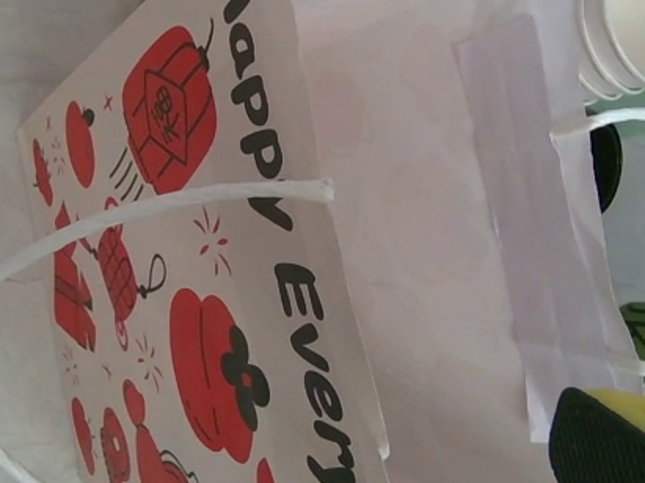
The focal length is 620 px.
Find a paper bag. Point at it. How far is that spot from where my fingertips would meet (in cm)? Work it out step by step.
Where the fingertips would meet: pixel (249, 423), depth ≈ 9.3 cm
Paper bag: pixel (240, 333), depth ≈ 17.6 cm
Forward = object depth - fingertip depth = 17.6 - 9.3 = 8.3 cm
Right of the fingertips ≈ -0.2 cm
Down from the fingertips ≈ 0.6 cm
Distance = sqrt(forward^2 + right^2 + down^2) = sqrt(8.3^2 + (-0.2)^2 + 0.6^2) = 8.3 cm
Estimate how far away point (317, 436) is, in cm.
15.3
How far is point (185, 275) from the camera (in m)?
0.198
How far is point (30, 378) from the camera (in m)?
0.343
